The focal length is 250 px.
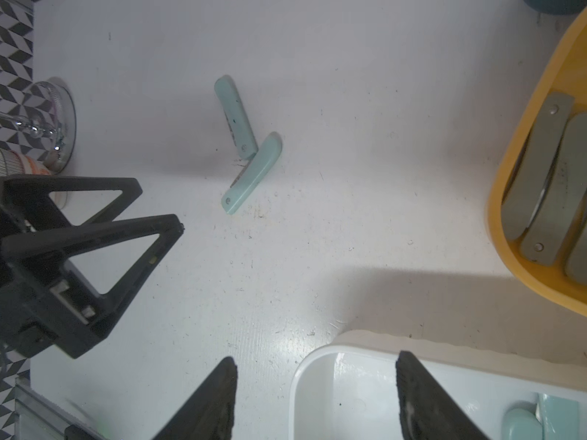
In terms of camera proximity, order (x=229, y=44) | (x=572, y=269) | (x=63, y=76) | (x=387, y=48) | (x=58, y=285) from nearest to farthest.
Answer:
(x=58, y=285) → (x=572, y=269) → (x=387, y=48) → (x=229, y=44) → (x=63, y=76)

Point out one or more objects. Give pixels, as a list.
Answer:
- white rectangular plastic tray (465, 353)

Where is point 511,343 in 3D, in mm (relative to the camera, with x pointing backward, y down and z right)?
(-185, 87, 164)

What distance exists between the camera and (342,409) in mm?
230

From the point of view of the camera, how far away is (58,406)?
41.5cm

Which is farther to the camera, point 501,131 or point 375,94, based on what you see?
point 375,94

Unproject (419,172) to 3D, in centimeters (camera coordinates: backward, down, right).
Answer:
(-21.2, -3.8, 10.8)

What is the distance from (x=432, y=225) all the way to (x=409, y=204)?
0.079ft

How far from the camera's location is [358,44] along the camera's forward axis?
0.235 metres

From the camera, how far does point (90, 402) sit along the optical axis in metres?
0.379

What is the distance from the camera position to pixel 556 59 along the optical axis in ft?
0.449

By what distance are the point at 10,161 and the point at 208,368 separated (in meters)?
0.404

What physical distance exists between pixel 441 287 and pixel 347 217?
0.093 m

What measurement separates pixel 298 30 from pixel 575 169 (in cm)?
25.4

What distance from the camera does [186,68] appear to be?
313 millimetres

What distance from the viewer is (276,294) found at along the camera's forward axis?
0.855 feet

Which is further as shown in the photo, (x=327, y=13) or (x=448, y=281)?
(x=327, y=13)

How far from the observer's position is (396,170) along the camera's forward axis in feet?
0.720
